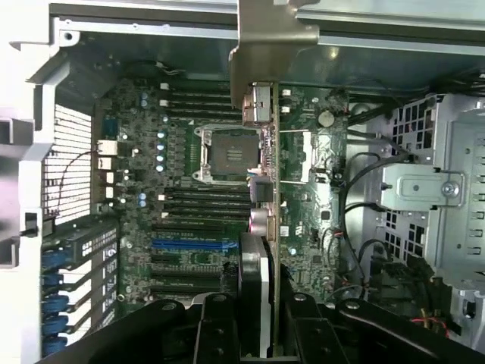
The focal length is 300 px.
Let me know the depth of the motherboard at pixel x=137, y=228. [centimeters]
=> 38.1 centimeters
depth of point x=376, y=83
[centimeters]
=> 35.0 centimeters
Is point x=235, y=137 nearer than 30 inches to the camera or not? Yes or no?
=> Yes
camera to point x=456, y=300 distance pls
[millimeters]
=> 285 millimeters
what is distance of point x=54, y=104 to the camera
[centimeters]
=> 23.9 centimeters
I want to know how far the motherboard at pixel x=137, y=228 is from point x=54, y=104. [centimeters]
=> 18.8 centimeters
